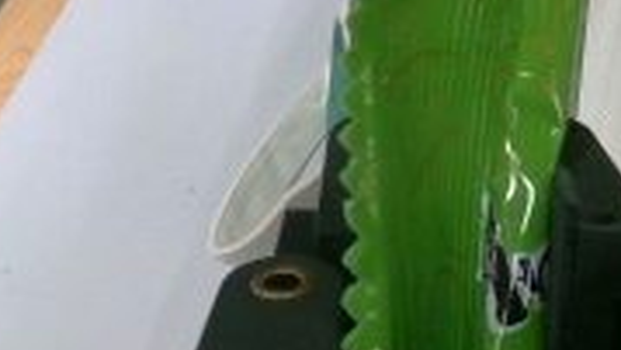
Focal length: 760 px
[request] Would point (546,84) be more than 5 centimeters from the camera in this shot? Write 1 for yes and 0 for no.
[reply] 1
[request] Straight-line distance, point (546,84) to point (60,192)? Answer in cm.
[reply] 36.5 centimeters
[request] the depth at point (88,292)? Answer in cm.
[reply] 38.3 centimeters
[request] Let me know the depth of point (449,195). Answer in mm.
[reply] 87 millimeters
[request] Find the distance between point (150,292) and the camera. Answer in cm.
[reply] 37.5 centimeters
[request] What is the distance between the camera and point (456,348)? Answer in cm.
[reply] 8.7 centimeters
